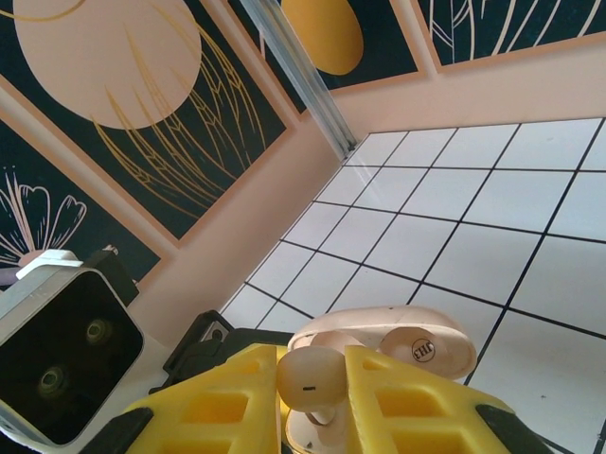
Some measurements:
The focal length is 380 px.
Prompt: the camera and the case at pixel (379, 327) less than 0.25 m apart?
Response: Yes.

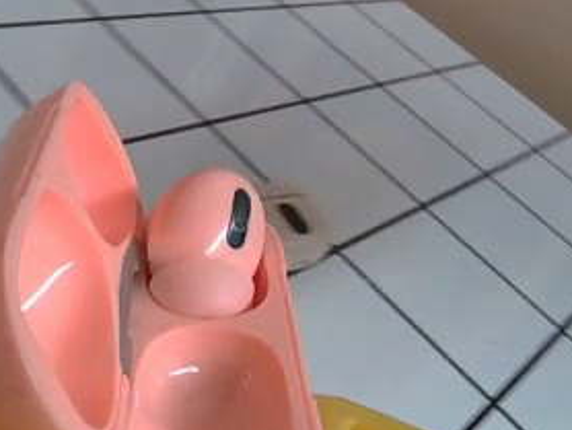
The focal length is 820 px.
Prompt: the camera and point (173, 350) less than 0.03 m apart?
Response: No.

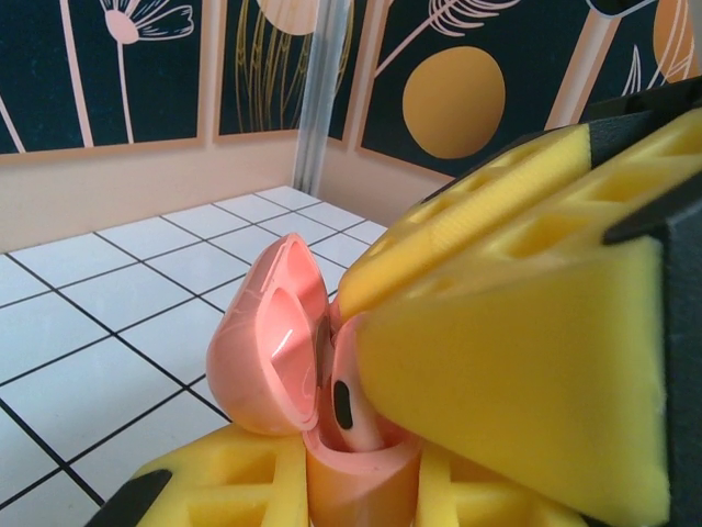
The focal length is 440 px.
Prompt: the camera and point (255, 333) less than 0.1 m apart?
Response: Yes.

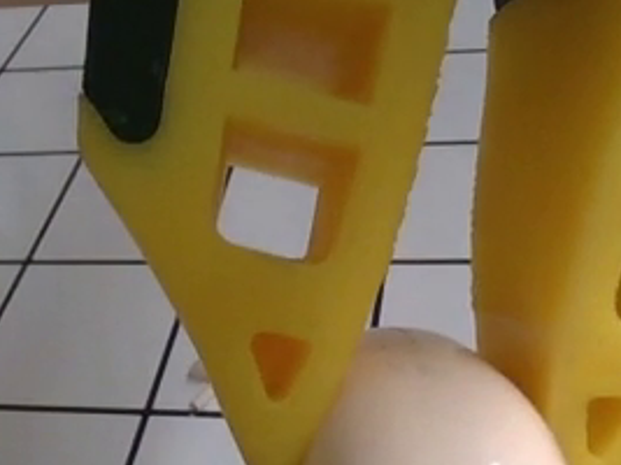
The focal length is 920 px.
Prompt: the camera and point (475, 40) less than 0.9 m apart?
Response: Yes.

